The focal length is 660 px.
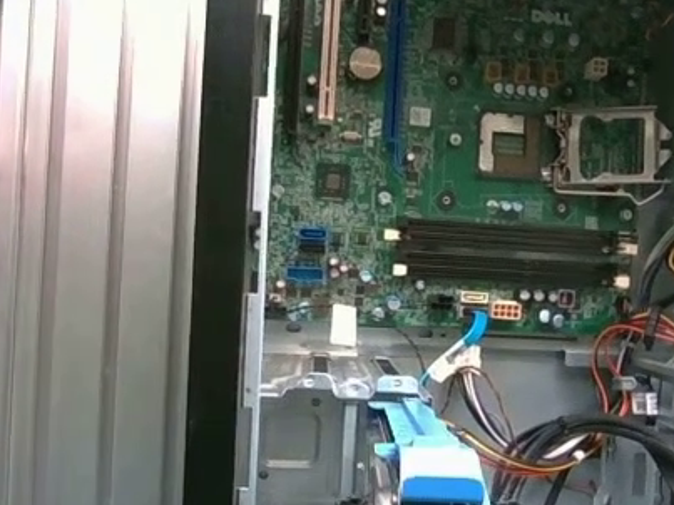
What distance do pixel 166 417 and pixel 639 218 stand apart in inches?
13.47

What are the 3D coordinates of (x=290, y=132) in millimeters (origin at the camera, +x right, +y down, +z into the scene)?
(-28, -74, 421)

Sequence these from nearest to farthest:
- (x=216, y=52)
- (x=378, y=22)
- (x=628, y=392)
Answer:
(x=216, y=52)
(x=628, y=392)
(x=378, y=22)

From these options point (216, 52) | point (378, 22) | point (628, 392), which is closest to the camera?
point (216, 52)

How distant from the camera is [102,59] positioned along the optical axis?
0.438 meters

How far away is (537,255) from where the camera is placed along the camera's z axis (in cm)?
42.0

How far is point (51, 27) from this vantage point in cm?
43.8

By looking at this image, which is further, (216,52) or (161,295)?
(161,295)

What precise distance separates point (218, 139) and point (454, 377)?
239 mm

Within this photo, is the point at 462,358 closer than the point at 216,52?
No

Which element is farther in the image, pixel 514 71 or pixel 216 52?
pixel 514 71

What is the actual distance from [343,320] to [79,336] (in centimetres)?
18.1

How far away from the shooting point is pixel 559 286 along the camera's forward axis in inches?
16.56

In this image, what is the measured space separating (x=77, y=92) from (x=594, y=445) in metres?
0.389

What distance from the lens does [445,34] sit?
42.6cm

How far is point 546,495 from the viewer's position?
0.428 metres

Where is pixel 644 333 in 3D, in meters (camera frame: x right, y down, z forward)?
(0.186, 0.049, 0.384)

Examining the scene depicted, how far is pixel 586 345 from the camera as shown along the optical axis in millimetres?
431

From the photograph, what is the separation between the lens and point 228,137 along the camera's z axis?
0.261 metres

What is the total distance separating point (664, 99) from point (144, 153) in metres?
0.335

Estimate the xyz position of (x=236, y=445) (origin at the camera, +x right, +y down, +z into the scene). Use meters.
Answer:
(-0.039, 0.076, 0.261)

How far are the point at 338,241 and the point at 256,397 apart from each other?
0.558 feet

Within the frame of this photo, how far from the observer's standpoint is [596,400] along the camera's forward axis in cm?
43.4
